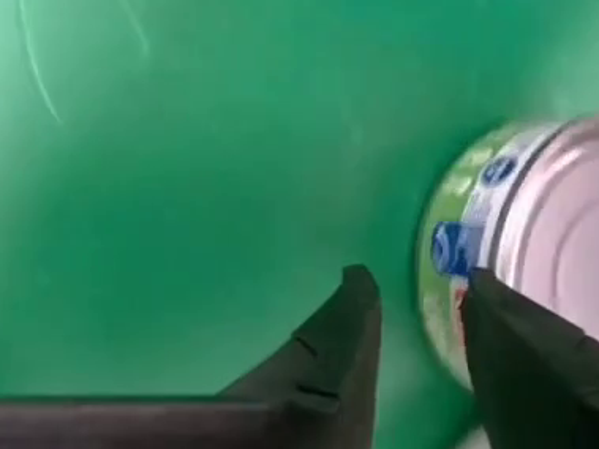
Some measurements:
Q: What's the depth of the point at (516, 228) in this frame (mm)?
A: The camera is 123 mm from the point at (516, 228).
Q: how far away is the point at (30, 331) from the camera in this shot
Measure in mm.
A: I'd say 113 mm.
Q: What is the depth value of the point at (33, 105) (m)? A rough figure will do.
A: That's 0.11 m.
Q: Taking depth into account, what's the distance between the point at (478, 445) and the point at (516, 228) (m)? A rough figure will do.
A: My estimate is 0.08 m.
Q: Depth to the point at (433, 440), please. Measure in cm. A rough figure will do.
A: I'd say 16 cm.
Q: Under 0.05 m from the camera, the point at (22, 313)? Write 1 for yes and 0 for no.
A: 0
